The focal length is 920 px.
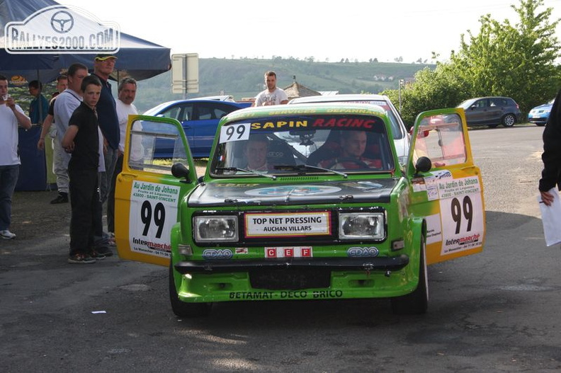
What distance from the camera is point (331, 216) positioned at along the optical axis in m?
6.25

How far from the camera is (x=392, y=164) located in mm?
7293

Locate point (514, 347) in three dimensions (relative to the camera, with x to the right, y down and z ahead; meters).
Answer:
(1.46, 1.01, 5.74)

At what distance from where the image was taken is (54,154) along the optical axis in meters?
15.2

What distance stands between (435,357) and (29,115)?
526 inches

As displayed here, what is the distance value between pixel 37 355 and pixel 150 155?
8.62ft

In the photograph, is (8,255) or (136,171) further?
(8,255)

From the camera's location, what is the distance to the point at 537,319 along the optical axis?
648 centimetres

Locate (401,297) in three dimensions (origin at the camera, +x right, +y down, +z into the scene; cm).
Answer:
(87, 80, 659)

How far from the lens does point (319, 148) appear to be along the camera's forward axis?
293 inches

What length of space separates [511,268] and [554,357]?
316 centimetres

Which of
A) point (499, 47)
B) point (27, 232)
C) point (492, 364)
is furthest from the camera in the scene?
point (499, 47)

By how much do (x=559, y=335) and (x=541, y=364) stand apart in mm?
769

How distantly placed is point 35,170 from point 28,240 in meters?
5.56

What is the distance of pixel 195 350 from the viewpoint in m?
5.94

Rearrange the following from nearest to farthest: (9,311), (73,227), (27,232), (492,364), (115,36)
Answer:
1. (492,364)
2. (9,311)
3. (73,227)
4. (27,232)
5. (115,36)

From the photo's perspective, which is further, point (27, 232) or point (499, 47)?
point (499, 47)

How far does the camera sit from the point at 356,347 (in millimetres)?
5891

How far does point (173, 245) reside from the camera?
21.6 ft

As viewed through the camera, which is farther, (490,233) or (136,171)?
(490,233)

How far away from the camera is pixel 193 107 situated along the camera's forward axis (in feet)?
82.0

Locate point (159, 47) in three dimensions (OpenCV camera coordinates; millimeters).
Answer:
(-2191, -2516, 16578)

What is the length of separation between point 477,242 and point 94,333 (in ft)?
10.5
